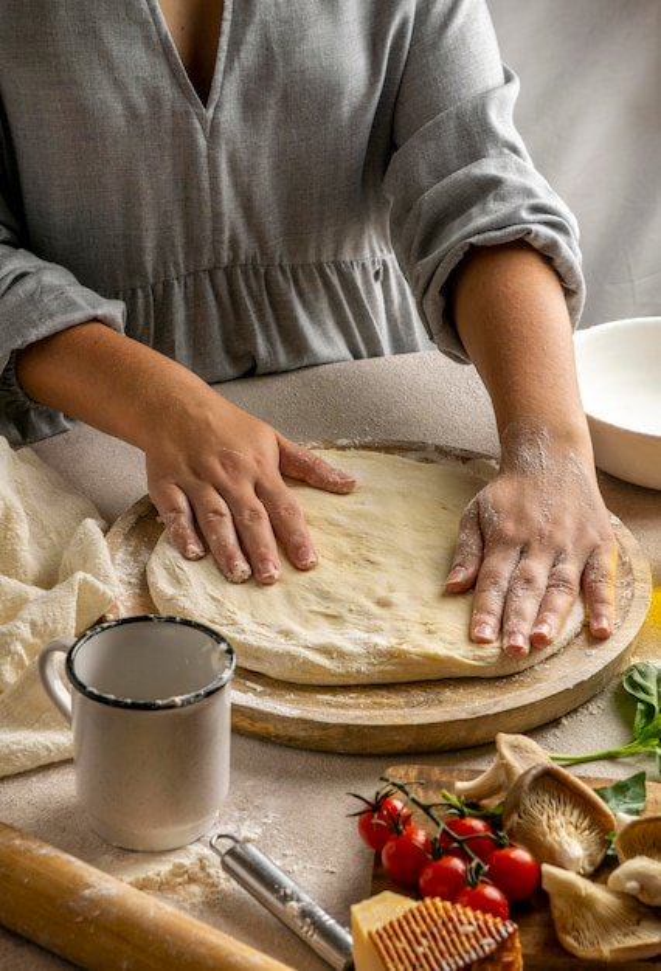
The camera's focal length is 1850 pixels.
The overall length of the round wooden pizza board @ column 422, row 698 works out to 0.294 m.
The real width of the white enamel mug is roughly 0.080 m.
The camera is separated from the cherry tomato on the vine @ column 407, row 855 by 0.918 m.
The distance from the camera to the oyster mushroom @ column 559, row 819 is 0.926 m.
